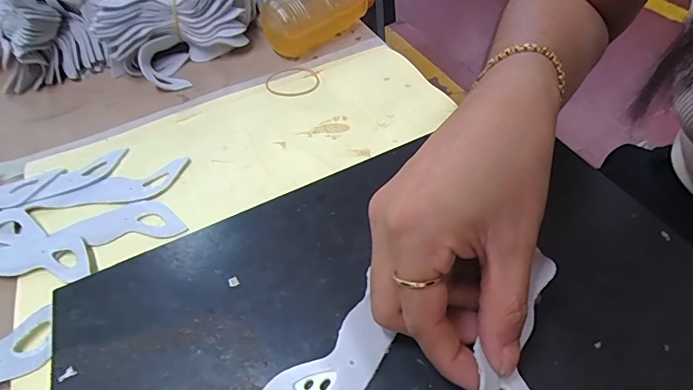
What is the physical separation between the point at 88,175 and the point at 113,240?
2.61 inches

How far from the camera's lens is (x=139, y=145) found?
35.6 cm

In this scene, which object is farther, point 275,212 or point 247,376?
point 275,212

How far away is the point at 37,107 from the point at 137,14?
0.121 m

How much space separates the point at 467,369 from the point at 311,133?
0.217 metres

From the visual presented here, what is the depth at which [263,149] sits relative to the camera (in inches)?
13.29

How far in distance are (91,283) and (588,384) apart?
0.249m

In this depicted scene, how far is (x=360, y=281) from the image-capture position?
229mm

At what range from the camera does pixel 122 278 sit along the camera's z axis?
24.9 cm

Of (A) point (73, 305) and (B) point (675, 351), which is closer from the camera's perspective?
(B) point (675, 351)

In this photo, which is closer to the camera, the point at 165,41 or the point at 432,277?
the point at 432,277

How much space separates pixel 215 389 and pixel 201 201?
14.2 centimetres

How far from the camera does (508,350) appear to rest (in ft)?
0.600

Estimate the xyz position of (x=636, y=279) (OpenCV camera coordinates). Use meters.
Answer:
(0.144, 0.042, 0.218)

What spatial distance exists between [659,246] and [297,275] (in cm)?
18.9

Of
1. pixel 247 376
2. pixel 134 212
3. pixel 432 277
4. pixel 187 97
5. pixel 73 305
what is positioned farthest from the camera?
pixel 187 97

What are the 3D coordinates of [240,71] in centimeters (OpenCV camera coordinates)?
(-9.7, -11.3, 41.1)

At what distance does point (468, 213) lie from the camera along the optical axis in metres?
0.170

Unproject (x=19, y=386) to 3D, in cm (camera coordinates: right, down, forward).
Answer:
(-16.7, 9.7, 23.7)

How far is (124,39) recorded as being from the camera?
39.6 cm

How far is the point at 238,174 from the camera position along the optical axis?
12.68 inches

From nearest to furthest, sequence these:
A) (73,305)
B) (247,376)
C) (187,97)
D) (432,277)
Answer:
(432,277) → (247,376) → (73,305) → (187,97)

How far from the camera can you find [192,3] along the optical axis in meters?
0.396
